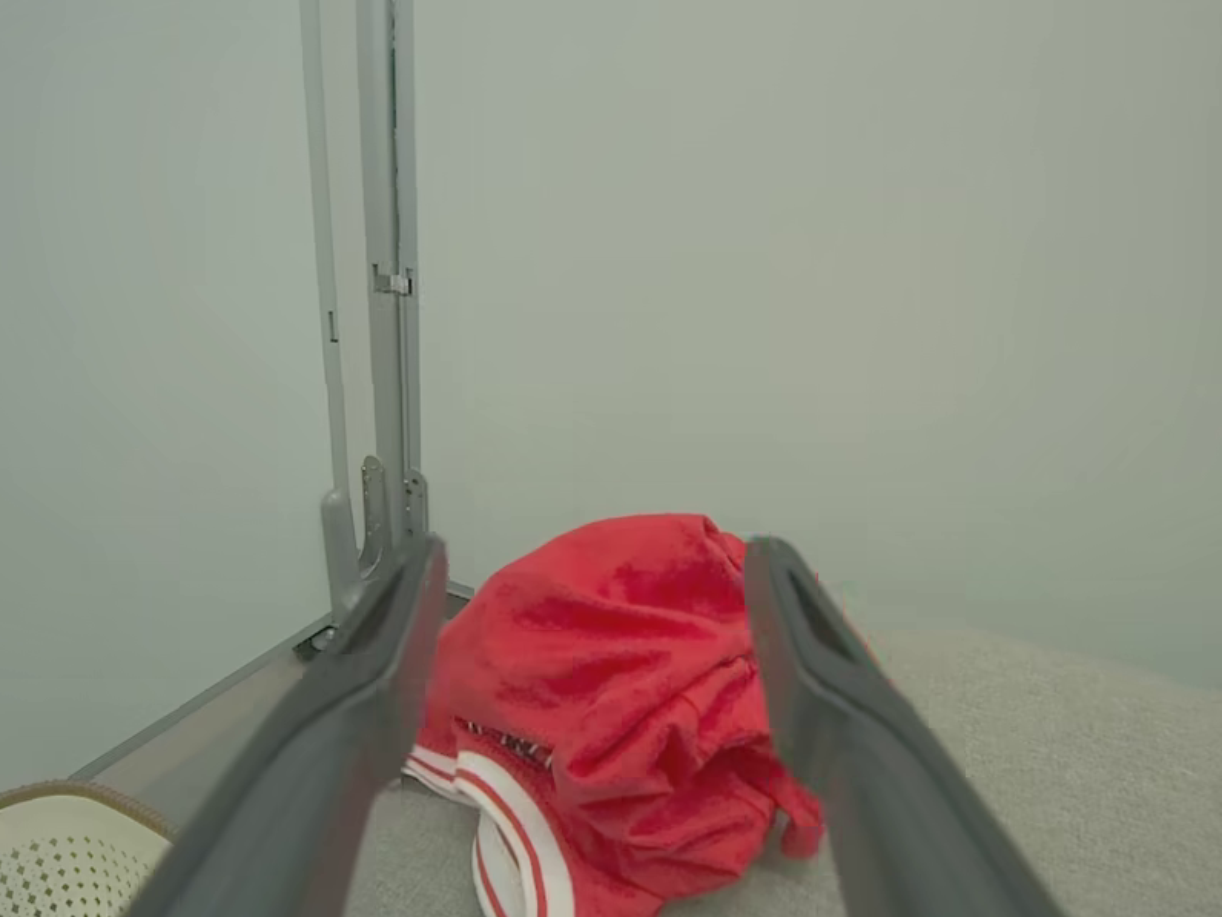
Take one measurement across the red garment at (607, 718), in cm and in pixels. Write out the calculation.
Physical size ≈ 14.3 cm
Opposite edges: (521, 557), (701, 894)
Apparent size = √((701 - 521)² + (894 - 557)²) = 382 px
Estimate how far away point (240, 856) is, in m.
0.061
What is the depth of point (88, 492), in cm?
63.7
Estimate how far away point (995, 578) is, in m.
0.751
